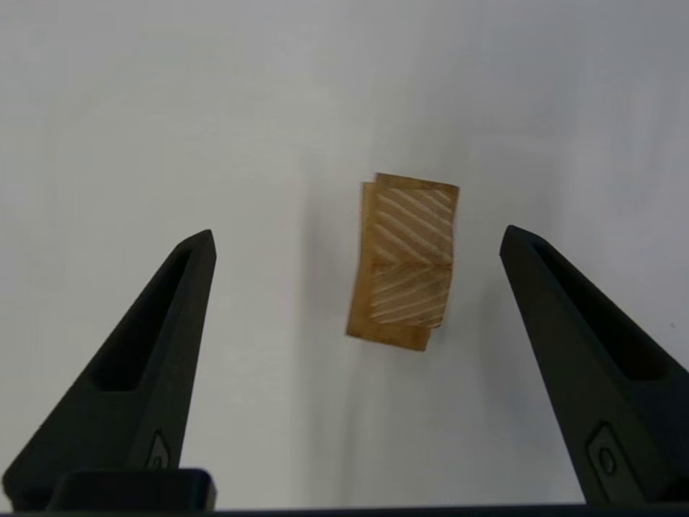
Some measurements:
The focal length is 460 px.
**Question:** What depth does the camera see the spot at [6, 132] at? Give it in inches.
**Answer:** About 8.4 inches from the camera.

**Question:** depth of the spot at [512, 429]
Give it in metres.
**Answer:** 0.206 metres.

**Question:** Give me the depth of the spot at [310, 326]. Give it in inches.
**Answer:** 8.2 inches, roughly.

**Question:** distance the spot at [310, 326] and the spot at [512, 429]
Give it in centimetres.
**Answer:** Best guess: 10.0 centimetres.

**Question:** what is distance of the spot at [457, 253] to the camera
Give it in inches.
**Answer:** I'd say 7.9 inches.

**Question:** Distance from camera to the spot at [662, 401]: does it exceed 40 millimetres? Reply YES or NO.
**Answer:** YES

